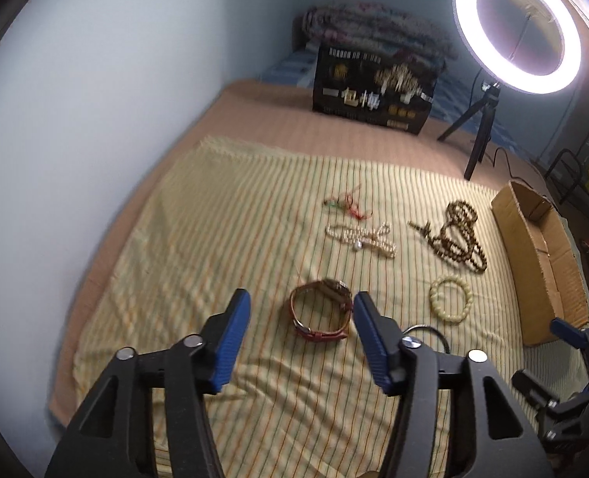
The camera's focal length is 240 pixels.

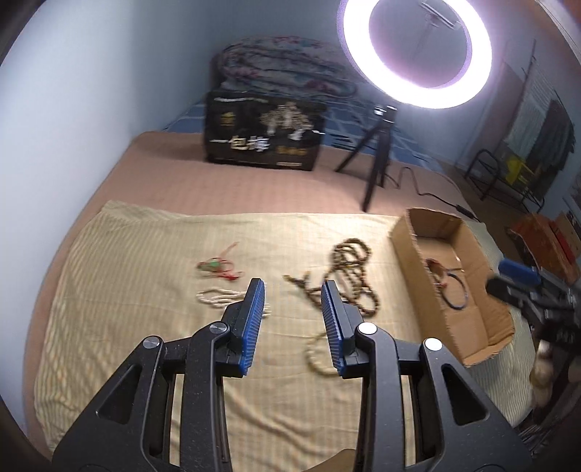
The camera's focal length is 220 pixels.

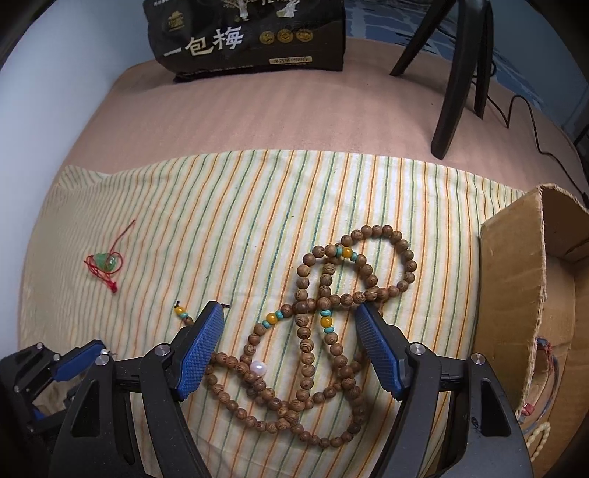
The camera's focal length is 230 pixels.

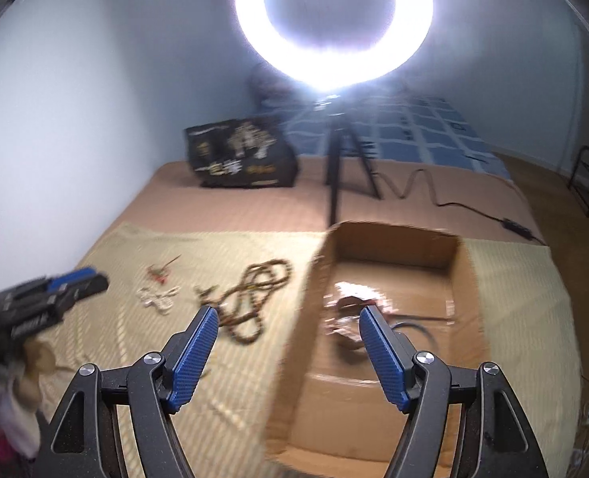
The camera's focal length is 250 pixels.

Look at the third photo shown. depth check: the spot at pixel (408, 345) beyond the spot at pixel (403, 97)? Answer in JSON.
{"result": false}

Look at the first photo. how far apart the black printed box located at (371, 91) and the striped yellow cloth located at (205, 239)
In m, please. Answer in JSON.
{"result_m": 0.386}

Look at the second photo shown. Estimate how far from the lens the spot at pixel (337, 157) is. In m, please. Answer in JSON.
{"result_m": 0.532}

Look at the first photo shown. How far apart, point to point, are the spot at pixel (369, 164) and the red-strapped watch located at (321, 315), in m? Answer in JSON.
{"result_m": 0.236}

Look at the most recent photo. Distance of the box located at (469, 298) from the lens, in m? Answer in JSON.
{"result_m": 0.202}

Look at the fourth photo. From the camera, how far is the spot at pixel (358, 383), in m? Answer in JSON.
{"result_m": 0.204}

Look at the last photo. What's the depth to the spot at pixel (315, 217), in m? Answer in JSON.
{"result_m": 0.405}

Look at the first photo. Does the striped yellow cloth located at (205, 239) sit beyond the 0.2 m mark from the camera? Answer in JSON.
{"result": true}

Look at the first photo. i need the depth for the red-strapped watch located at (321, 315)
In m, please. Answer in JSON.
{"result_m": 0.213}

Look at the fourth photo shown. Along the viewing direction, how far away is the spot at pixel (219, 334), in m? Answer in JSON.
{"result_m": 0.269}

